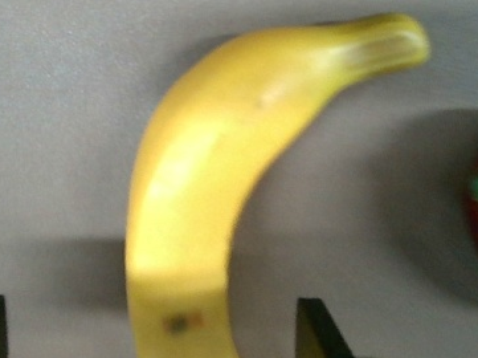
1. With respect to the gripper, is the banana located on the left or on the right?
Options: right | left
right
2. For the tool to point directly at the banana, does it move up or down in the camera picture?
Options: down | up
up
